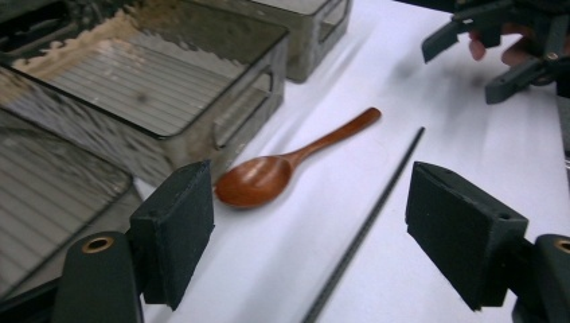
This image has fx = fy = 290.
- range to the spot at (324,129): 11 in
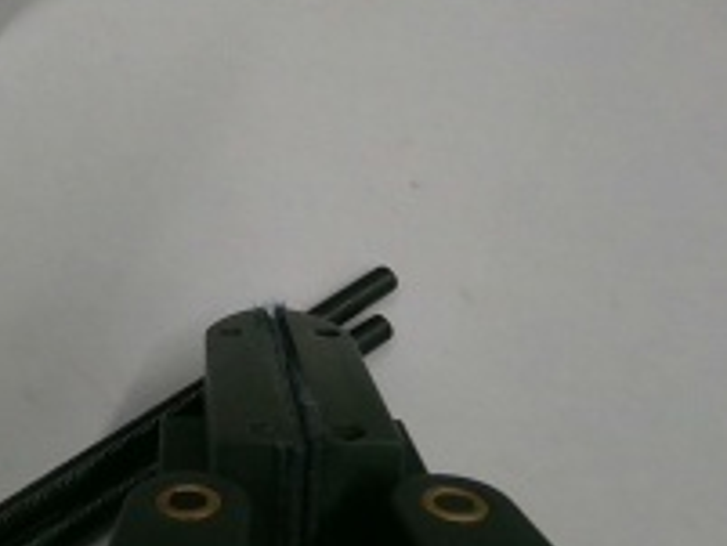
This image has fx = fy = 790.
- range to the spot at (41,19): 5 in
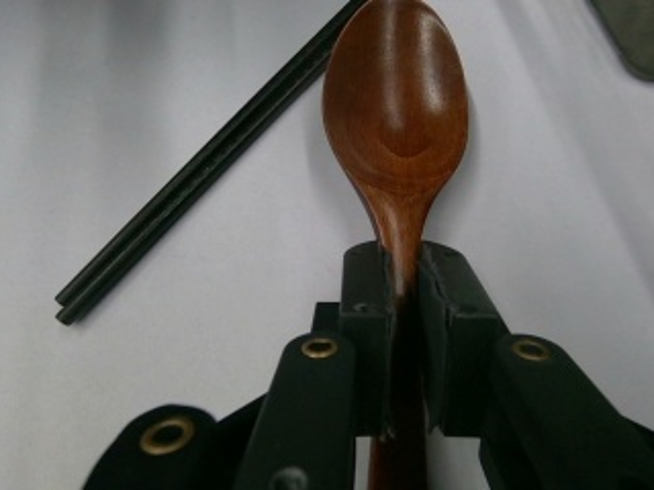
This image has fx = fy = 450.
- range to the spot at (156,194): 5 in
